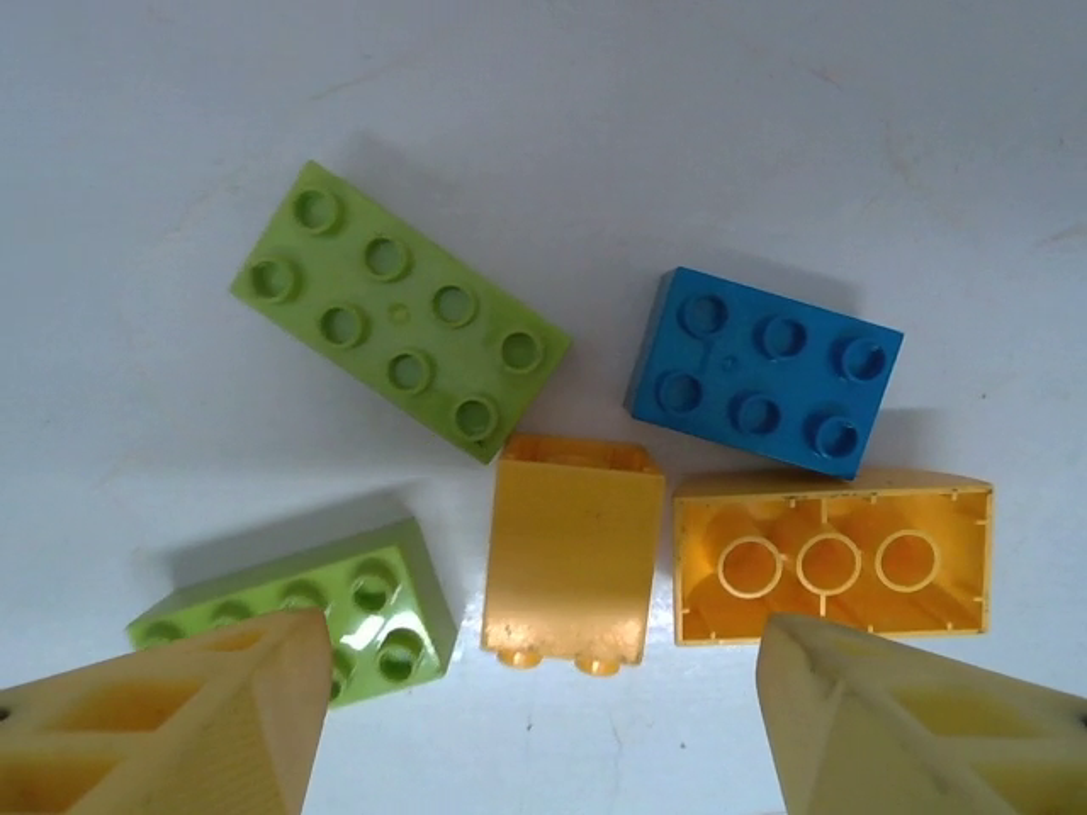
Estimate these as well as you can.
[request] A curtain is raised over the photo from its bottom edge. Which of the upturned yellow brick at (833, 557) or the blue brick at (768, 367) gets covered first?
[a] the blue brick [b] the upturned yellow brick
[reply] [b]
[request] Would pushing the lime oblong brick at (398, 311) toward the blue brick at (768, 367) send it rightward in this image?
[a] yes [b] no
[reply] [a]
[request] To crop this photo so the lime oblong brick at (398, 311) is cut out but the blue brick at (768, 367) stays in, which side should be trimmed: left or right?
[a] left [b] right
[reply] [a]
